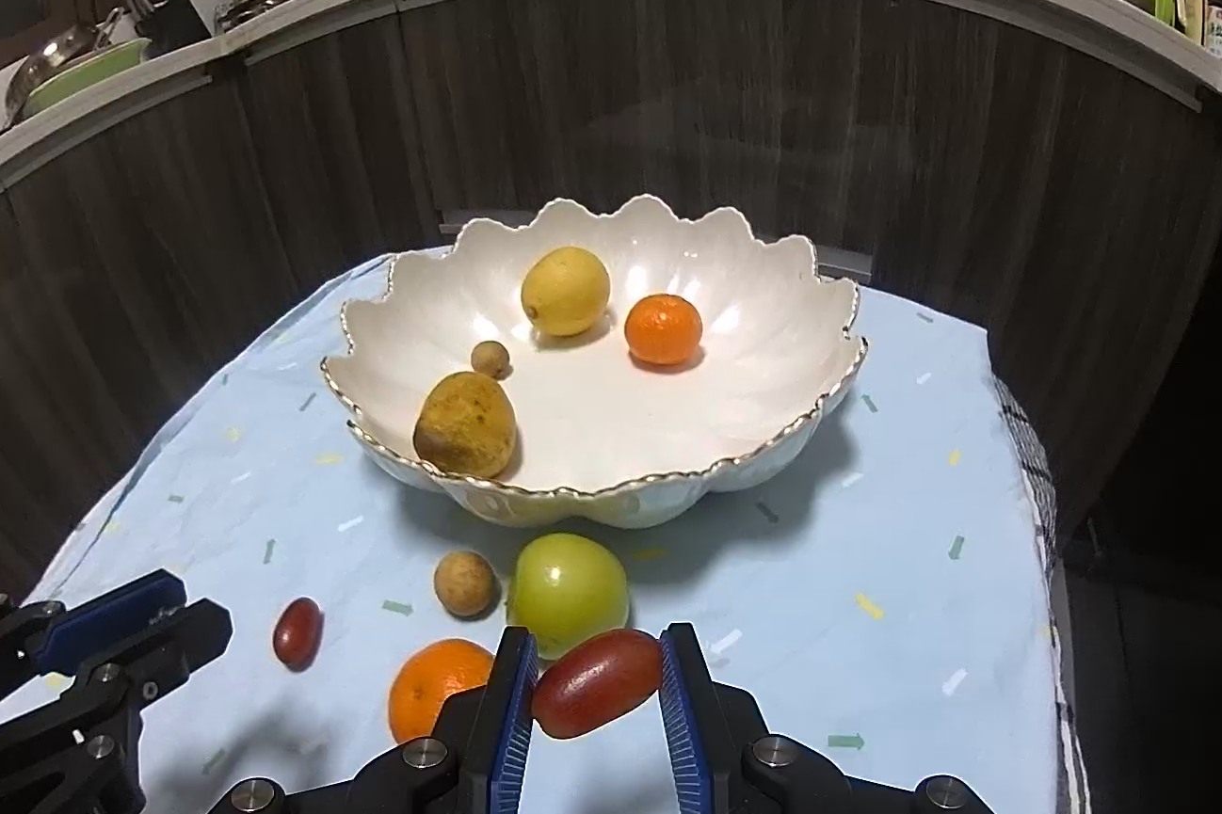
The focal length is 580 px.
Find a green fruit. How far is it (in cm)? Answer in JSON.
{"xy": [569, 591], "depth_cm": 19.7}
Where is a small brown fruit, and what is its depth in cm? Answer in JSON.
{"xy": [464, 582], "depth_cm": 22.8}
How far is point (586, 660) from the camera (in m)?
0.11
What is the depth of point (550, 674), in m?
0.11
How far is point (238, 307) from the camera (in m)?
0.85
